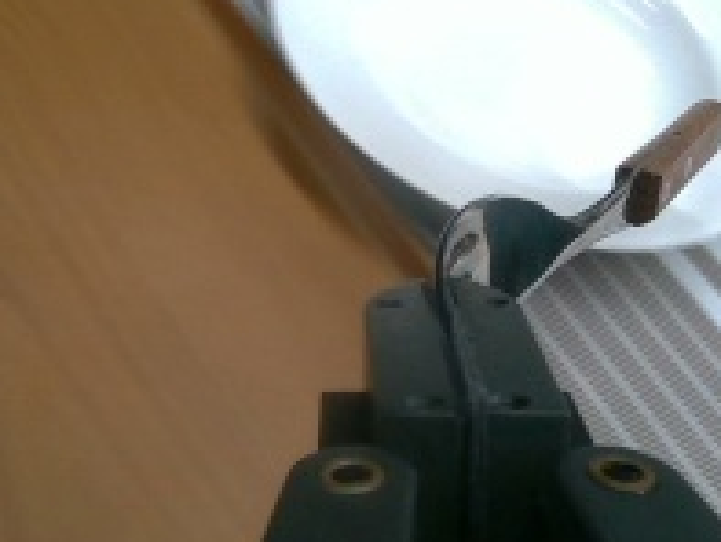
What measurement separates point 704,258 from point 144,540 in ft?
0.725

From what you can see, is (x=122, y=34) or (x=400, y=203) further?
(x=122, y=34)

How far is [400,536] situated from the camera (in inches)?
2.54

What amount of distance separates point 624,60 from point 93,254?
22.7 centimetres

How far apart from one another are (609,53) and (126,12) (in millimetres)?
195

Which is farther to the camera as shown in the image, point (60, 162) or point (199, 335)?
point (60, 162)

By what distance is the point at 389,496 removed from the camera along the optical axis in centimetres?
7.0

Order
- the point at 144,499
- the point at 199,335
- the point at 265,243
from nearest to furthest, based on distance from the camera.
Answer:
the point at 144,499
the point at 199,335
the point at 265,243

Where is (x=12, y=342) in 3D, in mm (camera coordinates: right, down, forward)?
(-98, 20, 222)

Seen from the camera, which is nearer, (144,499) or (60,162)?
(144,499)

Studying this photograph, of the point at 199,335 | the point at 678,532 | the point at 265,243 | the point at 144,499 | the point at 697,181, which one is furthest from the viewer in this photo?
the point at 697,181

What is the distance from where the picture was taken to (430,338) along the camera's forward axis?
104 millimetres

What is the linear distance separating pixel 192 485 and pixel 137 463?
16 millimetres

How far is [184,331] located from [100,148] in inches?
2.98

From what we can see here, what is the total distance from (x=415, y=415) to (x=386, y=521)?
17 millimetres

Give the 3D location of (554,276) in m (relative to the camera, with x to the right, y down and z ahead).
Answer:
(0.067, 0.002, 0.276)

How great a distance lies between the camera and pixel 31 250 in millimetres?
240

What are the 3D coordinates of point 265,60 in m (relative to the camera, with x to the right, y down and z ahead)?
(-0.036, -0.078, 0.301)

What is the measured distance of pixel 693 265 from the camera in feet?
0.964

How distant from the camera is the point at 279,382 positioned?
9.08 inches

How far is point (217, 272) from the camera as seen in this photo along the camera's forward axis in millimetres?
248

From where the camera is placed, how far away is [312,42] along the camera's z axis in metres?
0.278

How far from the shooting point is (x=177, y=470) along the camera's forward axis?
0.690 feet
